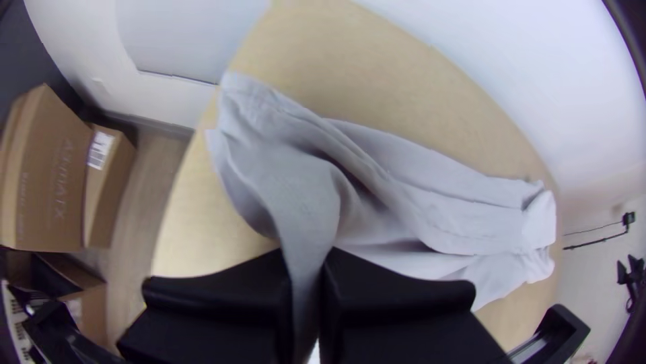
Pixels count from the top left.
- the point at column 437, row 54 range from camera (m): 0.326
- which nearer the point at column 328, row 92 or the point at column 130, row 253: point at column 328, row 92
- depth reading for the point at column 205, row 19 (m): 0.353
- camera depth of the point at column 192, row 88 (m): 0.605
- viewer distance to the point at column 363, row 63 (m): 0.249
- the point at column 165, row 19 camera depth (m): 0.338
- 3D distance between the point at column 328, row 92 and the point at column 437, row 54 (m): 0.277
